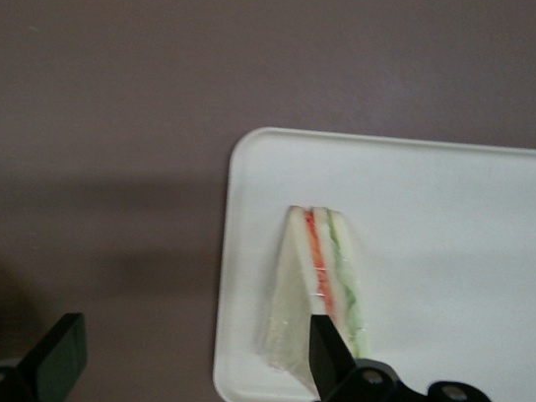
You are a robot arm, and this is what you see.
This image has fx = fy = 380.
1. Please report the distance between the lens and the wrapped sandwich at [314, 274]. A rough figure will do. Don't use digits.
Thirty centimetres.
